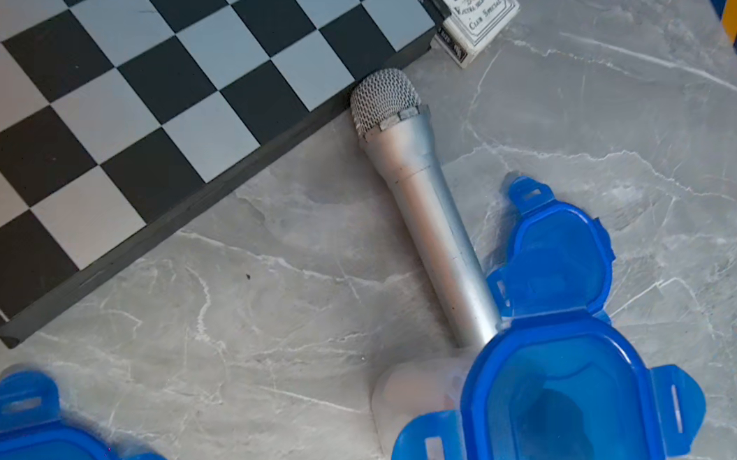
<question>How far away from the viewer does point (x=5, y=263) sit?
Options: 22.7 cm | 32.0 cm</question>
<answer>22.7 cm</answer>
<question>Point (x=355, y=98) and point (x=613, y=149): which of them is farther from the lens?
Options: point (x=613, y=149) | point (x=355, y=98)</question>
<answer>point (x=613, y=149)</answer>
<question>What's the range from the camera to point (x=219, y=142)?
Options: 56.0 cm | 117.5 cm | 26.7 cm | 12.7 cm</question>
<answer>26.7 cm</answer>
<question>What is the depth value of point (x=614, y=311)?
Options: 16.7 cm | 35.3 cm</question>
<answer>35.3 cm</answer>
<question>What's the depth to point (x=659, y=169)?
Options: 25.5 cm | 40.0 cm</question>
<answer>40.0 cm</answer>
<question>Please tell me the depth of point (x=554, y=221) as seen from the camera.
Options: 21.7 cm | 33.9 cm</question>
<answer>33.9 cm</answer>
